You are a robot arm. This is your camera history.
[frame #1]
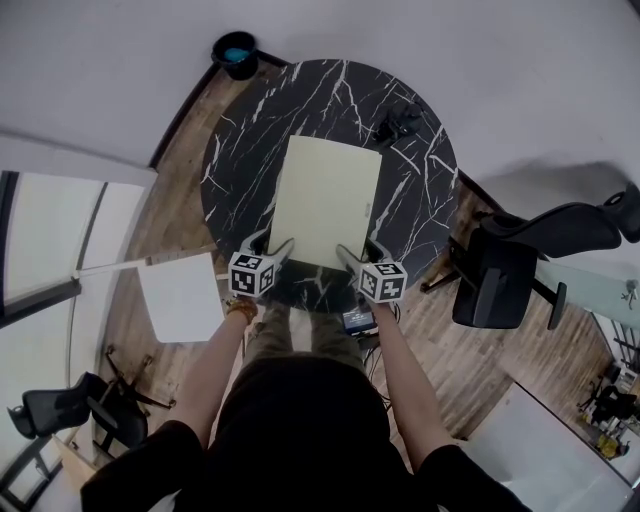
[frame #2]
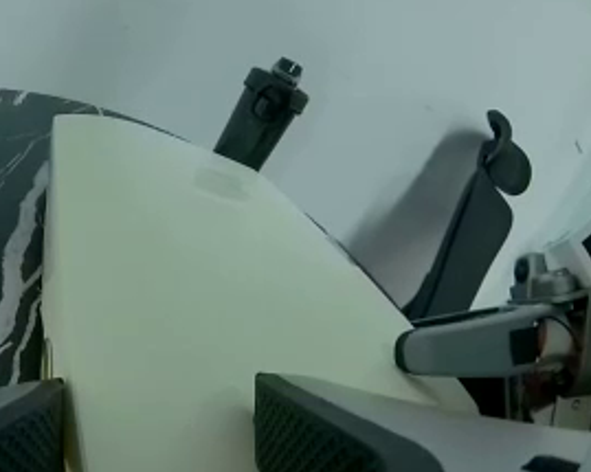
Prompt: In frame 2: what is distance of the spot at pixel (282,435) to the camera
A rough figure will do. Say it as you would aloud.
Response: Eighty-four millimetres.

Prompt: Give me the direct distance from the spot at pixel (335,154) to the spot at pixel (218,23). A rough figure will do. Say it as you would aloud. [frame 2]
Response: Four hundred twenty-four millimetres.

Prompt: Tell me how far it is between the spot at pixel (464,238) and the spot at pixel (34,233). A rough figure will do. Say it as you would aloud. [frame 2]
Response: Seven hundred eighty-five millimetres.

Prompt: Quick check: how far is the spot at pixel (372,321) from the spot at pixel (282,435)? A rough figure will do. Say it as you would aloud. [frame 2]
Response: One hundred five millimetres.

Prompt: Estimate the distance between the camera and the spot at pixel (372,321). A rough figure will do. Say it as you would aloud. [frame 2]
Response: One hundred eighty millimetres.

